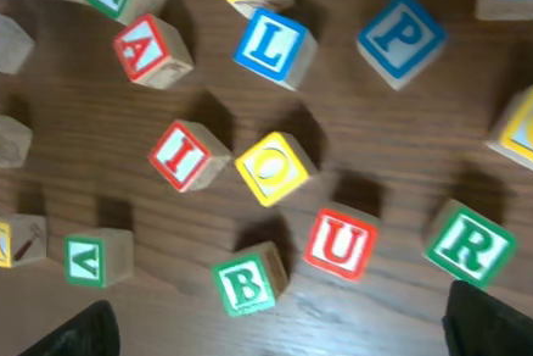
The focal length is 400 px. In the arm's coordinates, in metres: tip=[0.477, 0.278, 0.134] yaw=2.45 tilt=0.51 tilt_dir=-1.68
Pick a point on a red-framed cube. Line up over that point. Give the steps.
Red-framed cube: at (344, 231)
Where the gripper would land: (333, 251)
Offset right in the picture ≈ 0.006 m
Offset up in the picture ≈ 0.010 m
Picture right, in the arm's axes = (cos(yaw), sin(yaw)) = (cos(2.45), sin(2.45)) = (-0.770, 0.638)
Picture up, in the arm's axes = (-sin(yaw), cos(yaw)) = (-0.638, -0.770)
Move = offset right × picture right + offset up × picture up = 0.006 × (-0.770, 0.638) + 0.010 × (-0.638, -0.770) = (-0.011, -0.004) m
New position = tip + move = (0.477, 0.278) + (-0.011, -0.004) = (0.466, 0.274) m
Length of the move = √((-0.011)² + (-0.004)²) = 0.012 m
Lined up to begin with (within 0.02 m)? 0.012 < 0.02, so yes
